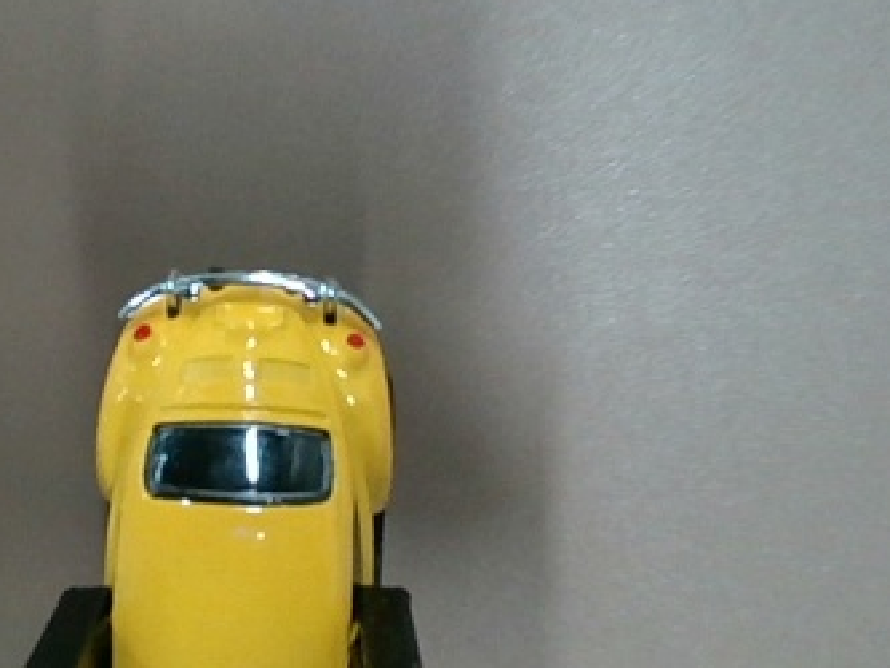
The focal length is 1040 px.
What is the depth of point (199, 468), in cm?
14.2
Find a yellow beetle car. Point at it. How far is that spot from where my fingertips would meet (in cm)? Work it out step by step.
Where the fingertips would meet: pixel (232, 646), depth ≈ 16.4 cm
Yellow beetle car: pixel (244, 415), depth ≈ 14.4 cm
Forward = object depth − fingertip depth = 14.4 − 16.4 = -2.0 cm
Right of the fingertips ≈ 0.3 cm
Down from the fingertips ≈ -4.0 cm
Total distance = √(forward² + right² + down²) = √((-2.0)² + 0.3² + (-4.0)²) = 4.5 cm
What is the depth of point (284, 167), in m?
0.185
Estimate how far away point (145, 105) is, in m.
0.187
